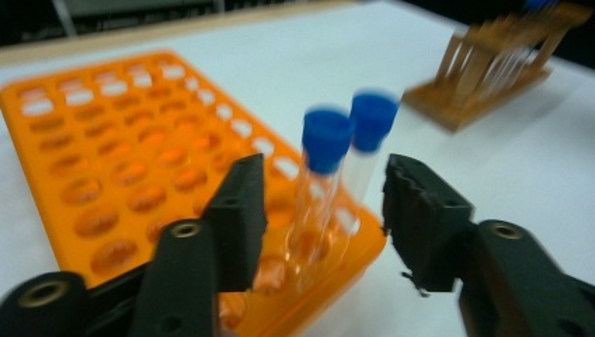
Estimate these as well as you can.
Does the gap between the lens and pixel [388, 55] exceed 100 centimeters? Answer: nope
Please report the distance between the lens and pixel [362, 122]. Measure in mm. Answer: That's 104 millimeters.
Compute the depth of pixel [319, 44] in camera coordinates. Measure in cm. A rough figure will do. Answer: Roughly 43 centimeters.
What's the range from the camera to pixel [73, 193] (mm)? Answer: It's 147 millimeters away.
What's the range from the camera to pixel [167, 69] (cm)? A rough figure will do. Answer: Approximately 25 centimeters.
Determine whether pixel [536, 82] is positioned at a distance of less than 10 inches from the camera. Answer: nope
